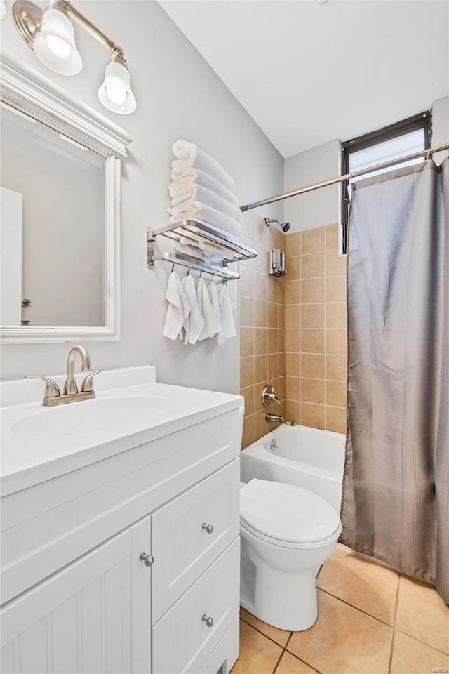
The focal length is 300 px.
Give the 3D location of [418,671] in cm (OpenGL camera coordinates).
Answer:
(65, -112, -101)

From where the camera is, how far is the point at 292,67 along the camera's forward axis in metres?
1.67

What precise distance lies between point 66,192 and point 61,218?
0.10m

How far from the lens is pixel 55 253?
976 millimetres

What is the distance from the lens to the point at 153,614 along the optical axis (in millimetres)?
685

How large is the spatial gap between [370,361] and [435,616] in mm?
1051

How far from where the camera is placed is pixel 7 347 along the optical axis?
847 millimetres

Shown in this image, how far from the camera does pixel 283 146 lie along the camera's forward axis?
2.36 metres

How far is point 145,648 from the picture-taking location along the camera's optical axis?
67cm

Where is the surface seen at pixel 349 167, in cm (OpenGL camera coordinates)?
(97, 133, -235)

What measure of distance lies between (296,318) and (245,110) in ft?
4.90

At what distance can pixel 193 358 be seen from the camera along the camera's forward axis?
4.91 feet

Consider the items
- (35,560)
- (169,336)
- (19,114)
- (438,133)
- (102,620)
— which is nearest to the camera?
(35,560)

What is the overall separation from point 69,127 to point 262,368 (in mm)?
1660

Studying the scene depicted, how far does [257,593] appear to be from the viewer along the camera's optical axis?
122 cm

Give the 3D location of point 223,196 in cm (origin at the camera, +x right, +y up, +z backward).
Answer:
(-1, 67, -144)

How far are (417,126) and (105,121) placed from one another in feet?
6.95

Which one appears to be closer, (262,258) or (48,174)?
(48,174)

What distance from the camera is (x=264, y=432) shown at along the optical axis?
2.16m

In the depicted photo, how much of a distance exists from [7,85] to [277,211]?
190 centimetres

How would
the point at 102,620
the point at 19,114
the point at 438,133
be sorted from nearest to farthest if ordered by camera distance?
the point at 102,620
the point at 19,114
the point at 438,133

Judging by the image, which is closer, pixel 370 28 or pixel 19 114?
pixel 19 114

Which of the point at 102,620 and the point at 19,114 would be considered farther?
the point at 19,114
